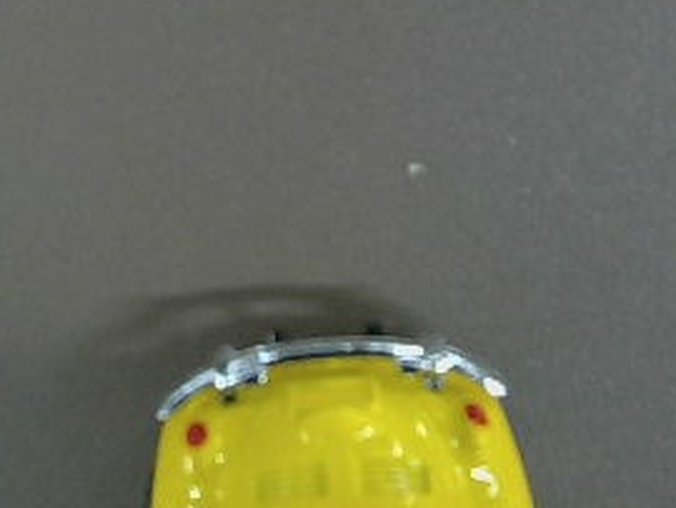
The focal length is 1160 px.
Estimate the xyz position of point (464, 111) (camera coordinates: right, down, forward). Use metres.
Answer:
(0.017, -0.020, 0.160)

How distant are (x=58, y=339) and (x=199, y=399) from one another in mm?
29

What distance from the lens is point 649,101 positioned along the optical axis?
161 millimetres

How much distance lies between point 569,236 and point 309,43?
46mm

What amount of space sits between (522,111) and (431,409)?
0.147 ft

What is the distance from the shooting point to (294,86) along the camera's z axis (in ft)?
0.517

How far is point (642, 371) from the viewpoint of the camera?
0.171 m

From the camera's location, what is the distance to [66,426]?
6.60 inches

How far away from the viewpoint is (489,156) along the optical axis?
162 millimetres

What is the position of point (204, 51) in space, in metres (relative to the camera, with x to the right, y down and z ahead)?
(-0.018, -0.028, 0.156)

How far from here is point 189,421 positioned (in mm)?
144

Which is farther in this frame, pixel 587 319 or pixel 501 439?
pixel 587 319

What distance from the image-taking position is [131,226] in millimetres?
161

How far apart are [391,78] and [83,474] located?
0.238ft

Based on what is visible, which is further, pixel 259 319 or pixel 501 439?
pixel 259 319

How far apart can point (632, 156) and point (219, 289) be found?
0.060 metres

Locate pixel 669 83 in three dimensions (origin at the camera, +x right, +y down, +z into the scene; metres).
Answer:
(0.045, -0.024, 0.161)

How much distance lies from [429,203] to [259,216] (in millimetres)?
24

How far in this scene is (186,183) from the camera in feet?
0.525

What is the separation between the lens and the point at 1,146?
15.7 cm
